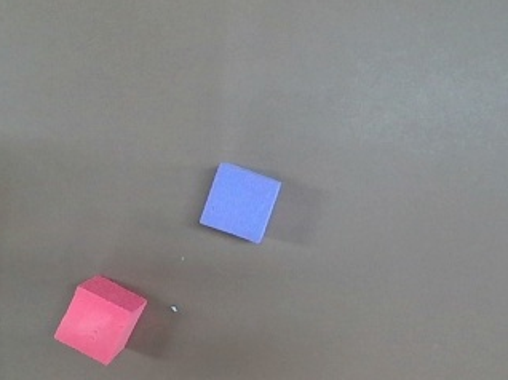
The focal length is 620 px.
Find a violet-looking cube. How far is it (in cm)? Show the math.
Position in the image: (243, 193)
Opposite edges: (209, 191), (272, 213)
Apparent size = √((272 - 209)² + (213 - 191)²) = 67 px
True size ≈ 6.3 cm
Distance from the camera = focal length · true size / apparent size = 620 · 6.3 / 67 = 58.3 cm
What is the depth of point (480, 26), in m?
0.60
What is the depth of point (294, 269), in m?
0.65
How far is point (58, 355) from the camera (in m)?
0.68
